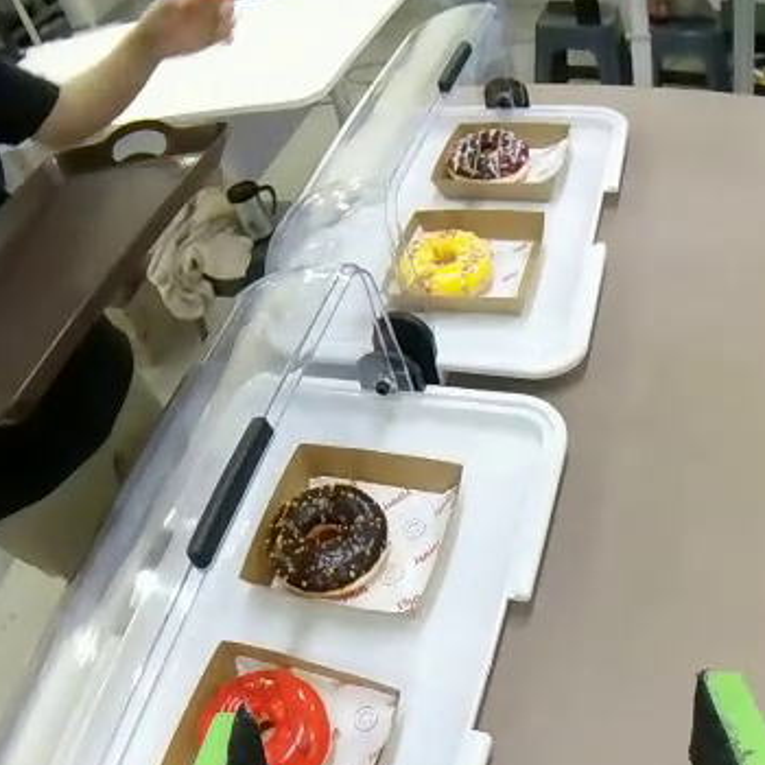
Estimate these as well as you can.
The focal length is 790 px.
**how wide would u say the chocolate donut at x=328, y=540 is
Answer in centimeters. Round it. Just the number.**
9

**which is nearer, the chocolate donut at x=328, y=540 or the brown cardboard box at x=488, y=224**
chocolate donut

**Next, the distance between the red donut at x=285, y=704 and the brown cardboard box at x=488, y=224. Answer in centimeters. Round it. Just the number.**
53

